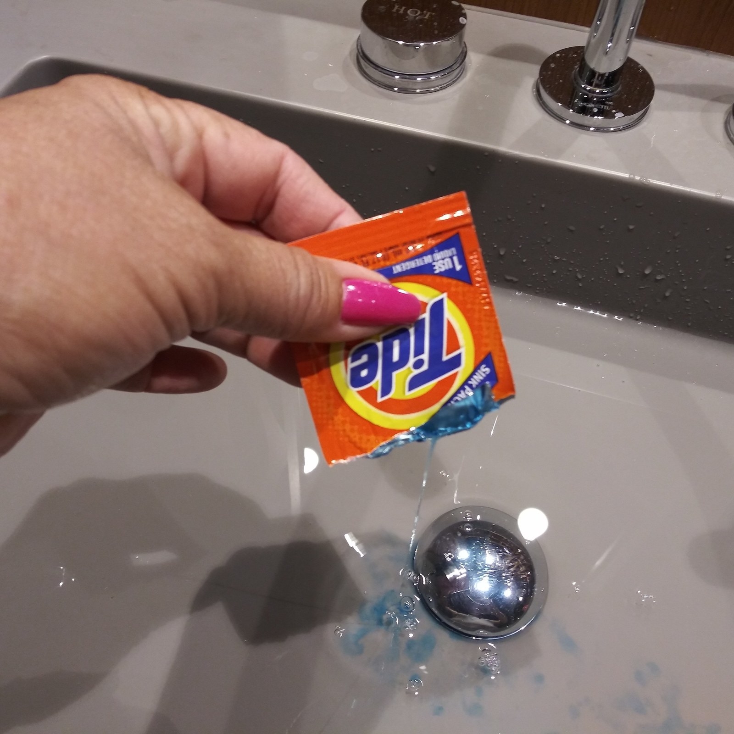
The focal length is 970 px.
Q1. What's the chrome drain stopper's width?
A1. The true width of the chrome drain stopper is 2.4 inches.

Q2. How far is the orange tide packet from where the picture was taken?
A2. The camera sees the orange tide packet at a depth of 12.9 inches.

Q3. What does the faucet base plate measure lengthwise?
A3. End to end, the faucet base plate spans about 1.9 inches.

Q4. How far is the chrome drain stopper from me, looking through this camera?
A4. The chrome drain stopper sits 16.7 inches from the camera.

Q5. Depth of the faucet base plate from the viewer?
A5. Along the camera's viewing axis, the faucet base plate is 16.2 inches out.

